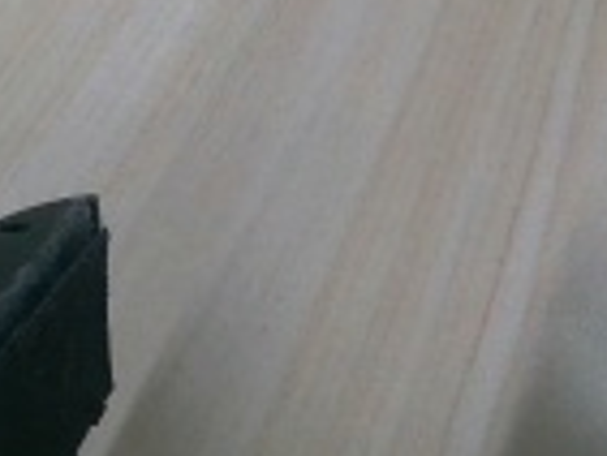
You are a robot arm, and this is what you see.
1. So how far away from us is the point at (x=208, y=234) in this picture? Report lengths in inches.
Roughly 5.1 inches from the viewpoint.
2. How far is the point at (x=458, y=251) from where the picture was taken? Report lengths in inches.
Around 5.1 inches.
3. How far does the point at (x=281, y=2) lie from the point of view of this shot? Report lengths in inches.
Roughly 5.7 inches from the viewpoint.
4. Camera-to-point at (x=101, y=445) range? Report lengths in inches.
It's roughly 4.6 inches from the lens.
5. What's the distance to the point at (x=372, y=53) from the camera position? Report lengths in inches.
That's 5.6 inches.
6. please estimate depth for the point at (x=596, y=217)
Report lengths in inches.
The point at (x=596, y=217) sits about 5.2 inches away.
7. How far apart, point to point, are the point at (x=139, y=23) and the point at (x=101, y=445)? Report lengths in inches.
My estimate is 2.5 inches.
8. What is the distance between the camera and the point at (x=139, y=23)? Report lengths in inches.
Its depth is about 5.6 inches.
